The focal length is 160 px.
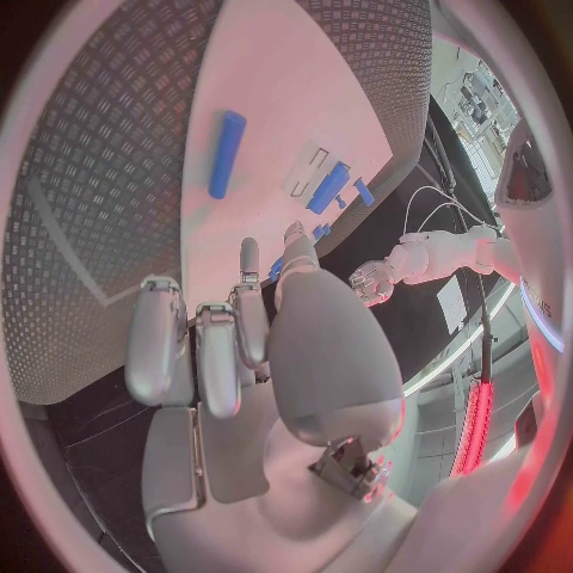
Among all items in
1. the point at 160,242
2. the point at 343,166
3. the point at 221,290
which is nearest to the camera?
the point at 160,242

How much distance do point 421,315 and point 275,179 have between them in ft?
4.056

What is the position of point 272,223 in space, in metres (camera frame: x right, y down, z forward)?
(-0.012, -0.071, 0.223)

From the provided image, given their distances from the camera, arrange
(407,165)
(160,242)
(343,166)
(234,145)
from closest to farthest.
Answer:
(234,145) → (160,242) → (343,166) → (407,165)

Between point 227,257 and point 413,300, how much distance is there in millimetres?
1184

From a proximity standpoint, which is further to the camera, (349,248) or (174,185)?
(349,248)

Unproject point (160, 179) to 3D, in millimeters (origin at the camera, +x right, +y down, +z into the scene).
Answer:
(-83, -59, 83)

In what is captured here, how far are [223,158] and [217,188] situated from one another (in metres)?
0.020

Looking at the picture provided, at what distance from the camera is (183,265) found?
16.8 centimetres

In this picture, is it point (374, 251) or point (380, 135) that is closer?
point (380, 135)

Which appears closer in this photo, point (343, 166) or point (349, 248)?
point (343, 166)

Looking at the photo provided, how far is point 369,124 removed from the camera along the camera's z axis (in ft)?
0.489

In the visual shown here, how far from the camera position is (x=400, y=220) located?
778mm

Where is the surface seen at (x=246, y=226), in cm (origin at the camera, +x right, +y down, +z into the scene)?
(-4.2, -5.8, 18.9)

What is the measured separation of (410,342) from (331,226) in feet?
3.344

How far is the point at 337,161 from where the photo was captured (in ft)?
0.512

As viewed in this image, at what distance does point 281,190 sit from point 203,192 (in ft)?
0.295

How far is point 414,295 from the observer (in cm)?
87.1

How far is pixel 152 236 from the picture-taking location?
11.2cm

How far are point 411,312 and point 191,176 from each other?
1264mm

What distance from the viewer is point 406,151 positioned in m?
0.281

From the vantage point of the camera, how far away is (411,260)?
318mm

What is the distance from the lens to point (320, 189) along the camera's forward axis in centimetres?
18.3
